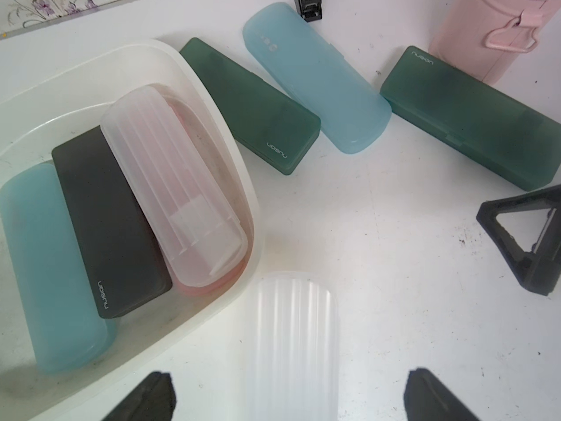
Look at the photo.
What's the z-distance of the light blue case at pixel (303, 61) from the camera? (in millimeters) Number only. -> 356
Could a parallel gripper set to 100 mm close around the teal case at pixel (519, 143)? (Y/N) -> Y
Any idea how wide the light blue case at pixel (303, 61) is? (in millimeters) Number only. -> 77
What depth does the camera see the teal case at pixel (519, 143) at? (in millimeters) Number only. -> 309
